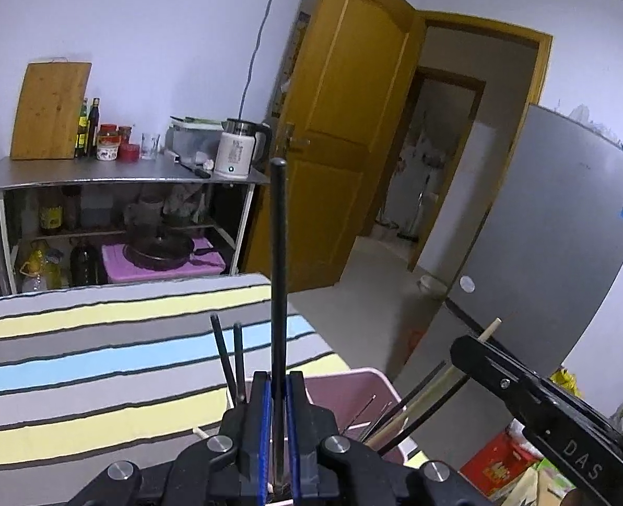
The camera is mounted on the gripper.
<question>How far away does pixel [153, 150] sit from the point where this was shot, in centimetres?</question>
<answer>That's 125.7 centimetres.</answer>
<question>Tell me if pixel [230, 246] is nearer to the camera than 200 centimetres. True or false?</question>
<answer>True.</answer>
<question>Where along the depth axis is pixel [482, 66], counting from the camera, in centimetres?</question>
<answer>Looks like 226.8 centimetres.</answer>
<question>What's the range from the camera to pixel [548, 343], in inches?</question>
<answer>It's about 30.6 inches away.</answer>
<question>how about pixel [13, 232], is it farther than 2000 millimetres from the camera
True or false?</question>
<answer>False.</answer>
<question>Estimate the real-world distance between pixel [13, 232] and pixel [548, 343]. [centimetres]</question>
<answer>Looks like 200.5 centimetres.</answer>
